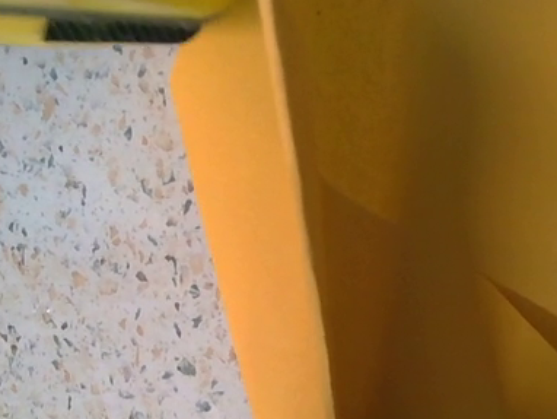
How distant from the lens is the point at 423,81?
84mm

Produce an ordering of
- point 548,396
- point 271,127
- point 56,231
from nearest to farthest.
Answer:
point 548,396
point 271,127
point 56,231

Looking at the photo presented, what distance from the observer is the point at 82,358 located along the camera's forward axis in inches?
5.02

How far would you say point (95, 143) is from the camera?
0.410ft

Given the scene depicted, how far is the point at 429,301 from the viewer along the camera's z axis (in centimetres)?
8.4

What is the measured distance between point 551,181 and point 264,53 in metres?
0.053

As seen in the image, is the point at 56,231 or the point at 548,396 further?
the point at 56,231

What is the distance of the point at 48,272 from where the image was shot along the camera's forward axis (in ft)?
0.437

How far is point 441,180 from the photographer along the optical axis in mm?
83

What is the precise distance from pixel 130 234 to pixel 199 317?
2.3 centimetres

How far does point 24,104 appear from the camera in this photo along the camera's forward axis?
137mm

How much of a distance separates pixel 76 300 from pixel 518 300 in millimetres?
94

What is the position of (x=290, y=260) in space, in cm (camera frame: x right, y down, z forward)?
(0.2, 0.9, 9.8)

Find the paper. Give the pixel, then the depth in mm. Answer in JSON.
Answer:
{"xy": [524, 135], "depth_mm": 77}

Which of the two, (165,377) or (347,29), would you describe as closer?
(347,29)

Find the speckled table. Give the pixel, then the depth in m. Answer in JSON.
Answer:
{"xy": [13, 281], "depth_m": 0.140}

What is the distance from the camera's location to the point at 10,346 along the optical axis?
0.141 m

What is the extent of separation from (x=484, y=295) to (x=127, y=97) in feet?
0.262

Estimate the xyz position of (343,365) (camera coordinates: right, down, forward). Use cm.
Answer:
(1.1, 2.5, 9.0)
